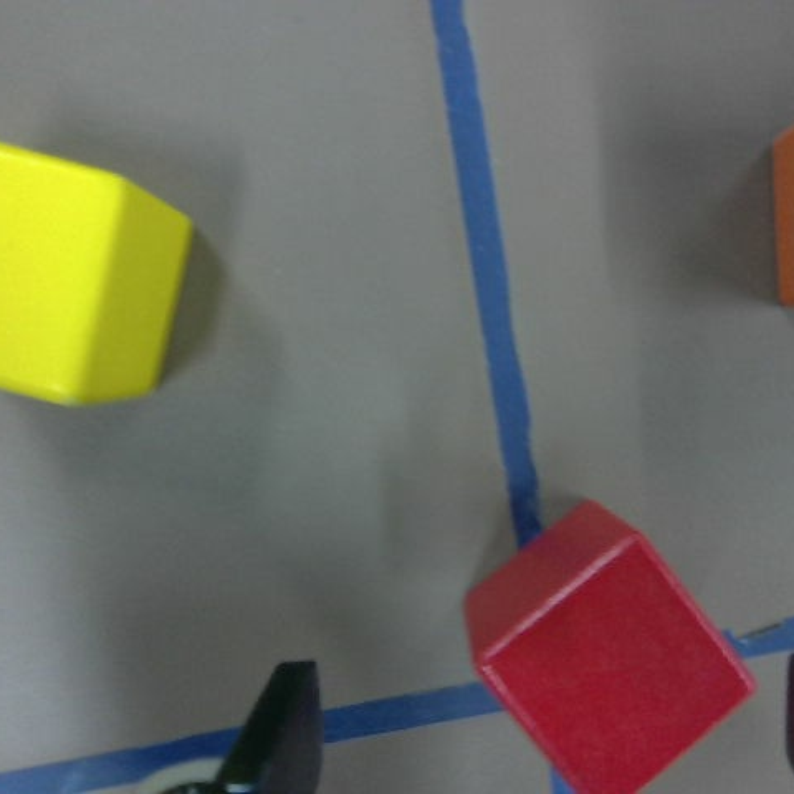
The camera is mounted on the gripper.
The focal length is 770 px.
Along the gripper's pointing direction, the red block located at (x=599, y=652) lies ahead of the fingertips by 0.5 inches.
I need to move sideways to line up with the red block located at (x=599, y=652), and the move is 0.5 inches right.
